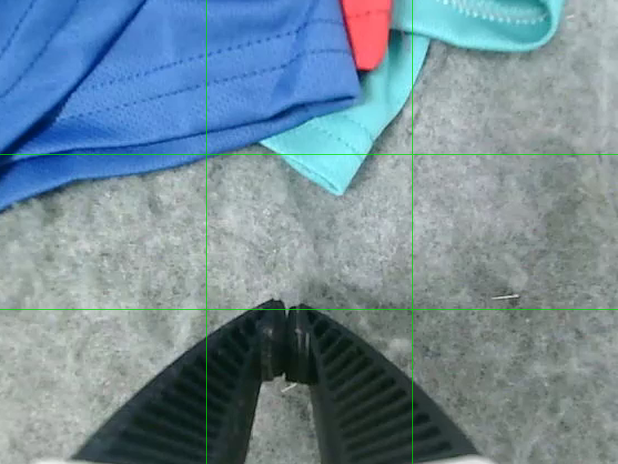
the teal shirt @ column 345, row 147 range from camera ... 0.139 m
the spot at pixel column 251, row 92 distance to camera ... 0.139 m
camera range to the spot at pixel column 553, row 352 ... 0.138 m
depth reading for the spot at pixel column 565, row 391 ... 0.137 m
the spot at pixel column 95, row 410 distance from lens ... 0.129 m
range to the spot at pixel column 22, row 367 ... 0.130 m
